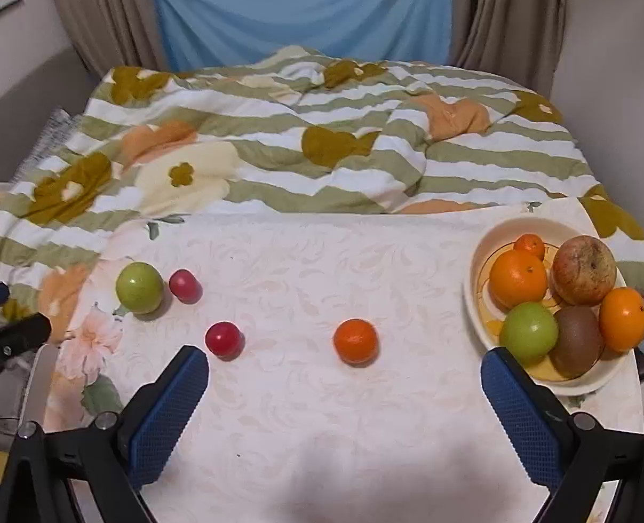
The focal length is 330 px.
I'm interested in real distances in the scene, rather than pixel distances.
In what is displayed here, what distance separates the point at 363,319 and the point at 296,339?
0.064m

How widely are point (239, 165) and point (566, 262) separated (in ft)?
2.238

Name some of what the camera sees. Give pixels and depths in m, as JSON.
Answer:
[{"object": "counter", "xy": [342, 454], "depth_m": 0.228}, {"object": "bowl", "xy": [480, 268], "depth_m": 0.298}]

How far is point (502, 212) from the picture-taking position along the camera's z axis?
0.368m

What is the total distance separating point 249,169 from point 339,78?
516 millimetres

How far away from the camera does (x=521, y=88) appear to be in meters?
0.906

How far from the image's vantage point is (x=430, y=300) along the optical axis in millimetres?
300

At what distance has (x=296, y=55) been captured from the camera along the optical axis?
1.070 m

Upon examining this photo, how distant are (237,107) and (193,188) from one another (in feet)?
0.997

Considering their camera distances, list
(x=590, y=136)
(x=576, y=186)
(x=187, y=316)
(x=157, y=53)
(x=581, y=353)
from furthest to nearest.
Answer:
(x=157, y=53), (x=590, y=136), (x=576, y=186), (x=187, y=316), (x=581, y=353)

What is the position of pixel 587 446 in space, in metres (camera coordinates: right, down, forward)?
(0.061, 0.044, 0.048)

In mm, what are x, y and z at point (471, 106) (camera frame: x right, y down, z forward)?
(415, -437, 776)

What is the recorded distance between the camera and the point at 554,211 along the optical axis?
0.341 m

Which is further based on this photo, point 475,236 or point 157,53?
point 157,53

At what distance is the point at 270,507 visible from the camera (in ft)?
0.675

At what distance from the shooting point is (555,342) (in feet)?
0.695

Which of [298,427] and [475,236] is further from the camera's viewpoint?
[475,236]

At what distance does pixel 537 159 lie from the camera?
2.171 feet
